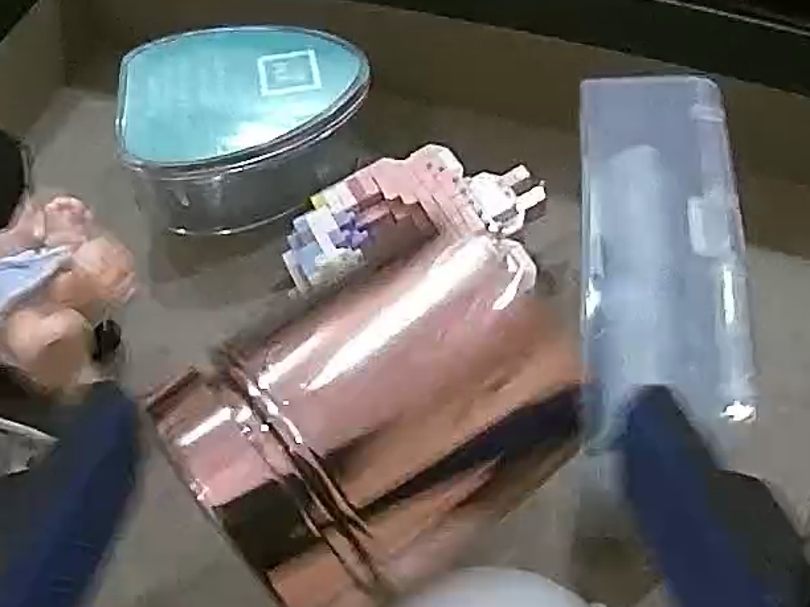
**Determine the physical width of the copper cup.**
roughly 4.5 centimetres

**what is distance of the copper cup to the camera**
roughly 8.6 centimetres

